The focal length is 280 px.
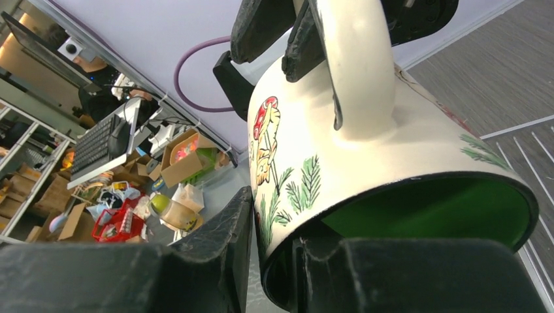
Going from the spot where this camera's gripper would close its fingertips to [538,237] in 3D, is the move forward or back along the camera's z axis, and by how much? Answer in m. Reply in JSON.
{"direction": "forward", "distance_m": 0.264}

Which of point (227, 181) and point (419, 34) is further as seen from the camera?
point (227, 181)

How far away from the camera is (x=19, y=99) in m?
3.628

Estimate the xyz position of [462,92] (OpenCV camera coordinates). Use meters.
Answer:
(0.420, -0.150, 0.623)

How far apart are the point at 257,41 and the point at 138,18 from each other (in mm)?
737

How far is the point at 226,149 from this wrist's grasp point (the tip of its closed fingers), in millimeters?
889

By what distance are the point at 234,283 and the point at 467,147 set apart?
0.079 m

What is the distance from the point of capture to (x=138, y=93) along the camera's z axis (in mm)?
779

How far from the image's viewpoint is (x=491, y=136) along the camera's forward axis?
0.472 m

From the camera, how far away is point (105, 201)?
10.211 ft

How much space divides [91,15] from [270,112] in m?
0.787

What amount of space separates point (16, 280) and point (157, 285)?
1.5cm

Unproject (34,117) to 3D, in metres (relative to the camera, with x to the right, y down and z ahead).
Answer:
(-3.068, -0.545, 3.591)

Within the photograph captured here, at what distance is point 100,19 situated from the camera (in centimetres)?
69.4

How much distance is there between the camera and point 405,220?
0.158m

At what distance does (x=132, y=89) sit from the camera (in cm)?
78.7

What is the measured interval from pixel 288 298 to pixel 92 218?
3751 mm

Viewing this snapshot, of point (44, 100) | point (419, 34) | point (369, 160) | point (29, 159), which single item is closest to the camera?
point (369, 160)

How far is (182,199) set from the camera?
0.954 m

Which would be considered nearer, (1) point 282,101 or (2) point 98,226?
(1) point 282,101

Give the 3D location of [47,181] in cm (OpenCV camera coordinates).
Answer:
(-277.8, 26.6, 343.1)

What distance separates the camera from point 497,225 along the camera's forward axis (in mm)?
110

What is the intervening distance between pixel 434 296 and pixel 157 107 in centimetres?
93.8

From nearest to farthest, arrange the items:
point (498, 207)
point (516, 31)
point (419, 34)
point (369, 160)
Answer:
point (369, 160), point (498, 207), point (419, 34), point (516, 31)

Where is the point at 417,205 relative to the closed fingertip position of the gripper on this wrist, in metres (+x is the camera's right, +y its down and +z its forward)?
(0.081, 0.006, 0.002)

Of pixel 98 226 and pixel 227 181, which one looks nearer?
pixel 227 181

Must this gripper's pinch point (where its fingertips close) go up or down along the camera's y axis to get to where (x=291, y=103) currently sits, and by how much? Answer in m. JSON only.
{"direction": "up", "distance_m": 0.042}
